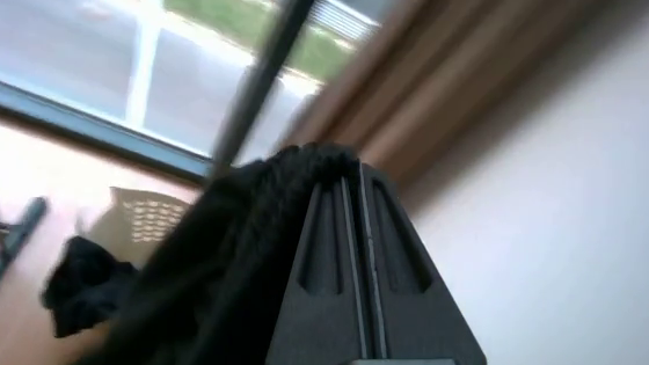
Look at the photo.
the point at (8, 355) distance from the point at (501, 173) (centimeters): 133.8
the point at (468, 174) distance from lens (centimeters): 95.3
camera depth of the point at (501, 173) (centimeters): 87.7
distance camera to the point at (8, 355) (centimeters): 96.3
